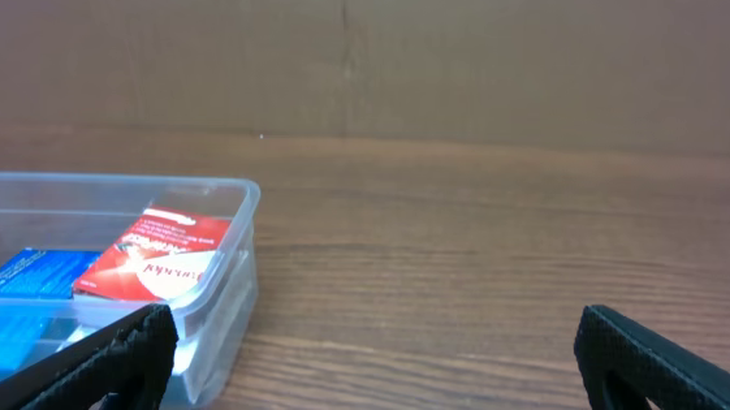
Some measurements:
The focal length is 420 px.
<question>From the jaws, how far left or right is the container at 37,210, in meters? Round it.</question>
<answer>0.28 meters left</answer>
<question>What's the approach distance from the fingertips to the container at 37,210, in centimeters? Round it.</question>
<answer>Approx. 23 centimeters</answer>
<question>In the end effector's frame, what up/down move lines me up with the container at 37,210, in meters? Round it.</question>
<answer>0.10 meters down</answer>
